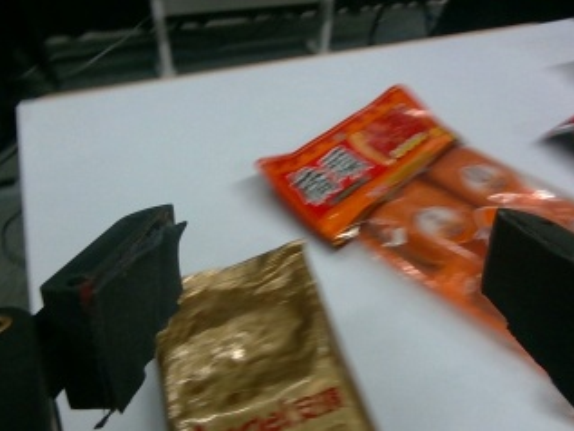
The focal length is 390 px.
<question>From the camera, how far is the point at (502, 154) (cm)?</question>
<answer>Its depth is about 34.9 centimetres.</answer>
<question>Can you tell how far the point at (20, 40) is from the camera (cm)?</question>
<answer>Its depth is about 138.8 centimetres.</answer>
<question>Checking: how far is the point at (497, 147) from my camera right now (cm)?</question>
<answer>Looks like 35.6 centimetres.</answer>
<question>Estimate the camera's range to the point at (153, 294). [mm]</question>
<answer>It's 84 millimetres away.</answer>
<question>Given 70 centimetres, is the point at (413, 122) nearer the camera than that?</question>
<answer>Yes</answer>
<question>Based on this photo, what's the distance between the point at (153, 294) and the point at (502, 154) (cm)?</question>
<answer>Roughly 35.4 centimetres.</answer>
